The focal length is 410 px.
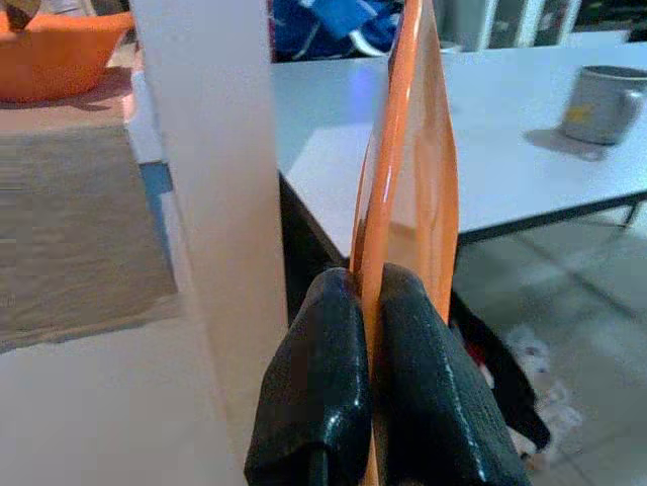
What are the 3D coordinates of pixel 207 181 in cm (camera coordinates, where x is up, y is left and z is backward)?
(4.9, 9.6, -33.4)

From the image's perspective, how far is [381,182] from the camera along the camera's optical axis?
8.1 cm

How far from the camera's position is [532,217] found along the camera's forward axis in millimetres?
359

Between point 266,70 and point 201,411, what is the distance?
401 mm

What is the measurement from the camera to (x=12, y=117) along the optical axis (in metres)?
0.285

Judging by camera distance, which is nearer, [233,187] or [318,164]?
[233,187]

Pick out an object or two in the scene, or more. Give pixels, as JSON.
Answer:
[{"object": "plate", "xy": [411, 172]}]

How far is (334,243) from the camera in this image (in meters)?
0.309

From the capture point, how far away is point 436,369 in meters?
0.061

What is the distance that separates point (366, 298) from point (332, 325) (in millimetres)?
13

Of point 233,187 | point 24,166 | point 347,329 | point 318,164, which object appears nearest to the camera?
point 347,329

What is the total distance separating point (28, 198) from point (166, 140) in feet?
0.340

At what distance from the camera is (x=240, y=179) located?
343mm

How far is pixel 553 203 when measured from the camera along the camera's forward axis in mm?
377

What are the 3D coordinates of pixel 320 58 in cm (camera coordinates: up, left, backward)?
(42.7, 1.2, -95.0)

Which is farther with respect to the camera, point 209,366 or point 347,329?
point 209,366

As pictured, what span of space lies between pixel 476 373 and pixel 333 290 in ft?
0.091

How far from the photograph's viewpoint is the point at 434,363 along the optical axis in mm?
61
